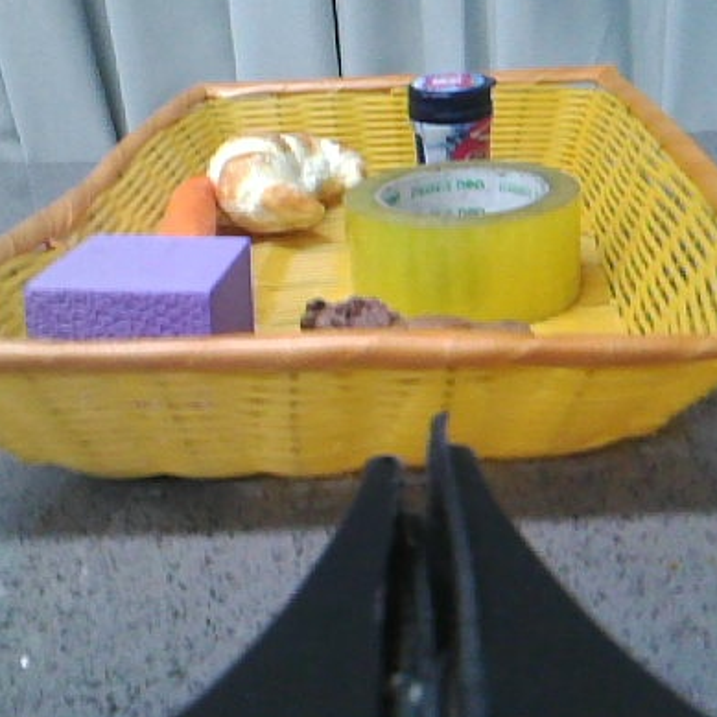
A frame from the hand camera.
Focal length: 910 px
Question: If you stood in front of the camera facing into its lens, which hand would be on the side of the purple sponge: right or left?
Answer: Right.

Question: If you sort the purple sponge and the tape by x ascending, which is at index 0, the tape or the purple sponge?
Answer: The purple sponge.

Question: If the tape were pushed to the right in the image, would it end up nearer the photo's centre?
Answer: No.

